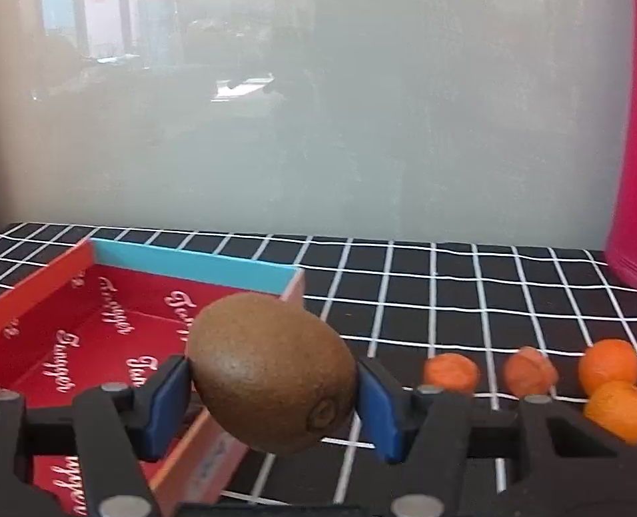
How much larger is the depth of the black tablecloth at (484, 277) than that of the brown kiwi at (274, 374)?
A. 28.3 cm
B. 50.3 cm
A
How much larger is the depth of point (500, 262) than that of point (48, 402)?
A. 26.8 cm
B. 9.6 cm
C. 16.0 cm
C
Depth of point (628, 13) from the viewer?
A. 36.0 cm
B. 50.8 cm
A
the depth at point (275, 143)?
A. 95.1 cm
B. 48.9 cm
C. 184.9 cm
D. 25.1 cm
B
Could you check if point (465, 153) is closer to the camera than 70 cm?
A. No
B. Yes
B
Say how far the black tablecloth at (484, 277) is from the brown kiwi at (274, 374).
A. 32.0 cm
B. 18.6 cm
A
